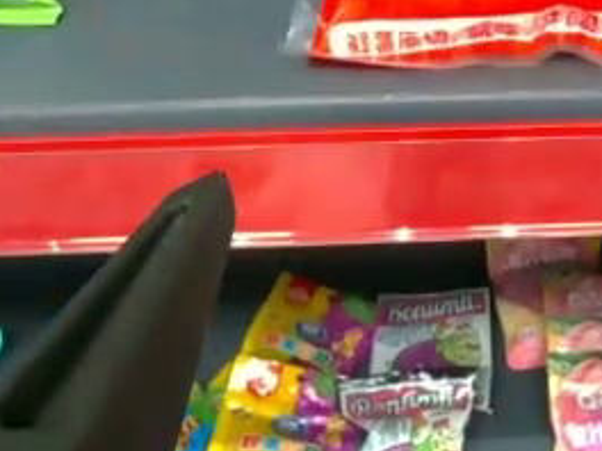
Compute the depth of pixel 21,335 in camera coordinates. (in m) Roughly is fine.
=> 0.72 m
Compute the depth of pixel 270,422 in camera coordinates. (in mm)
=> 618 mm
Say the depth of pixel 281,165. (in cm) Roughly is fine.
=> 25 cm
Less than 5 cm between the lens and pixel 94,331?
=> No
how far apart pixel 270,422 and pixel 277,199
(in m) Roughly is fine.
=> 0.40 m
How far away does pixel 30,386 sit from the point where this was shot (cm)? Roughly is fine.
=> 9 cm
